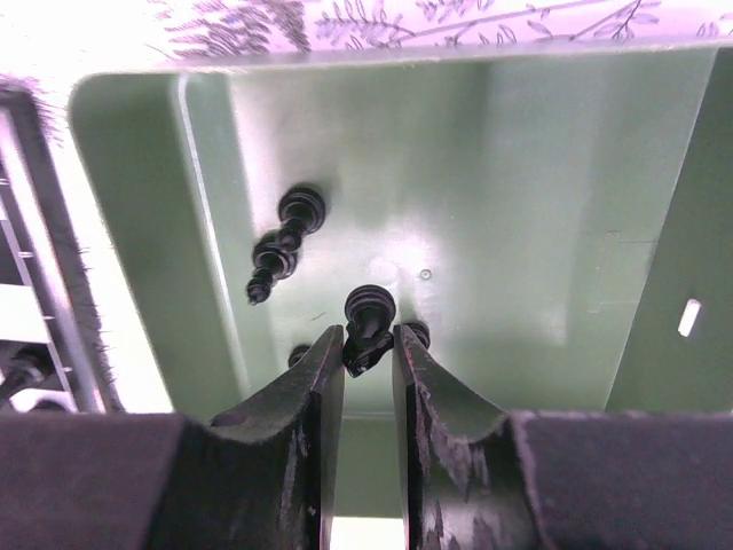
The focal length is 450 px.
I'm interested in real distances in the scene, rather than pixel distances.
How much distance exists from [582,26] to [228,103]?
12.7cm

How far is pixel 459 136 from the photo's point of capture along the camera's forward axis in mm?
168

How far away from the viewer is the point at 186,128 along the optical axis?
0.561ft

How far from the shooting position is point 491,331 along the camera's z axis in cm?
21.2

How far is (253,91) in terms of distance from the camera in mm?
164

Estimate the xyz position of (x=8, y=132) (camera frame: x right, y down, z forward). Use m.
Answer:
(-0.133, -0.054, 0.163)

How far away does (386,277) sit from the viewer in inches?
7.90

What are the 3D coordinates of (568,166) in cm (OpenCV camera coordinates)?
(7.6, -4.3, 17.1)

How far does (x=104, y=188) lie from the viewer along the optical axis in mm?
128

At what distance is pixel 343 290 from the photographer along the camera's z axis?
20.5 centimetres

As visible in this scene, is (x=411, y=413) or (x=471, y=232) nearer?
(x=411, y=413)

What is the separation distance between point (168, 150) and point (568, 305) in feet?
0.586

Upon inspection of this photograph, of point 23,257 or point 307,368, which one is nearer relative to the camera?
point 307,368

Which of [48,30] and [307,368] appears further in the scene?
[48,30]

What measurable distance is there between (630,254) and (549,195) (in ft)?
0.153

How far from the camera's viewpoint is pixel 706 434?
0.033 m

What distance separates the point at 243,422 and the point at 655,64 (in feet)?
0.566

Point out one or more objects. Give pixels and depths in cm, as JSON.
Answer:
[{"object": "black chessman", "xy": [369, 312], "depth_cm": 14.9}]
